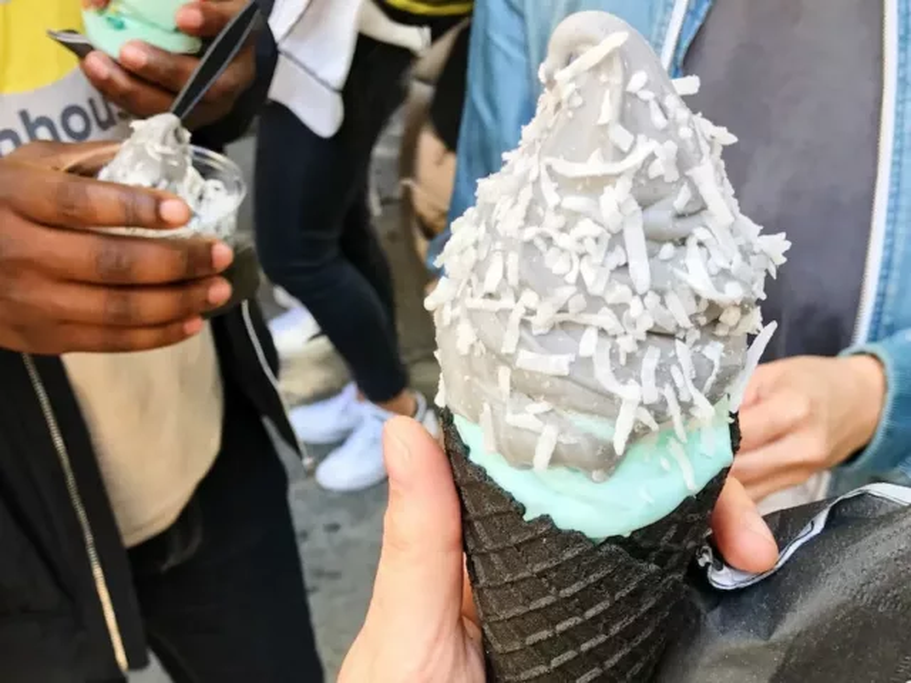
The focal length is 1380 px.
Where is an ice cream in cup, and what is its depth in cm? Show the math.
Position in the image: (188, 182)
Edges: (130, 137), (259, 276)
Size in pixels = √((259 - 130)² + (276 - 137)²) = 190 px
Actual size ≈ 9.0 cm
Depth = focal length × actual size / size in pixels = 1380 × 9.0 / 190 = 65.4 cm
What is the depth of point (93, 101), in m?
0.679
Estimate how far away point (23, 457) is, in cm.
65.8
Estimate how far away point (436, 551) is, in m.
0.527
